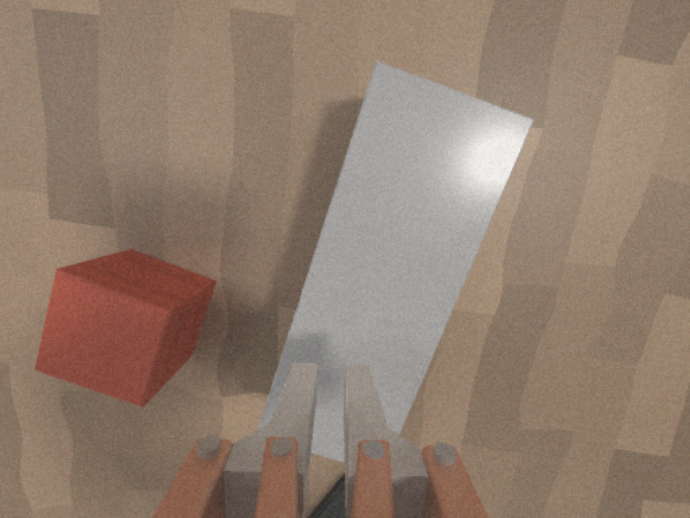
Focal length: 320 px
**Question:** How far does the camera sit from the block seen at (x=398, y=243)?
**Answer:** 13.2 cm.

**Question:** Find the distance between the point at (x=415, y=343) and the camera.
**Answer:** Depth: 14.0 cm.

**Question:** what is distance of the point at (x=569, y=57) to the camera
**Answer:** 15.9 cm or so.

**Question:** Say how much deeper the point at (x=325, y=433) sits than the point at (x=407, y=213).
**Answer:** By about 2.1 cm.

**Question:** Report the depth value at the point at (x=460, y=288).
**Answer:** 13.5 cm, roughly.

